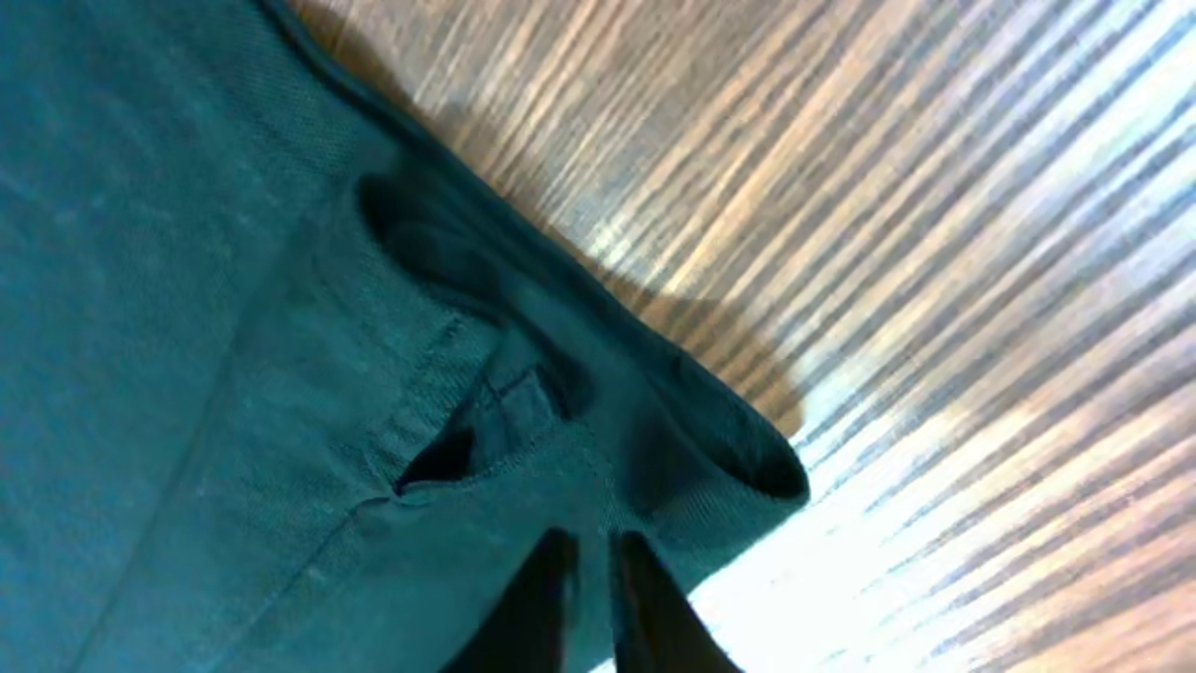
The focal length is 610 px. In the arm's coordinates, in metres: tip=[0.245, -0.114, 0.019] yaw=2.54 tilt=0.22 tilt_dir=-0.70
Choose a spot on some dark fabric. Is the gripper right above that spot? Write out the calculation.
Dark fabric: at (333, 389)
Spot straight below the gripper: (617, 476)
Gap right in the image: about -0.060 m
Gap up in the image: about 0.010 m
Image right, in the arm's axes = (cos(yaw), sin(yaw)) = (cos(2.54), sin(2.54)) = (-0.824, 0.566)
Image up, in the arm's axes = (-sin(yaw), cos(yaw)) = (-0.566, -0.824)
Move = gap right * image right + gap up * image up = -0.060 * (-0.824, 0.566) + 0.010 * (-0.566, -0.824) = (0.044, -0.042) m
New position = tip + move = (0.245, -0.114) + (0.044, -0.042) = (0.289, -0.156) m
Distance to move = sqrt(0.044^2 + (-0.042)^2) = 0.061 m
Lined up (within 0.02 m)? 0.061 >= 0.02, so no
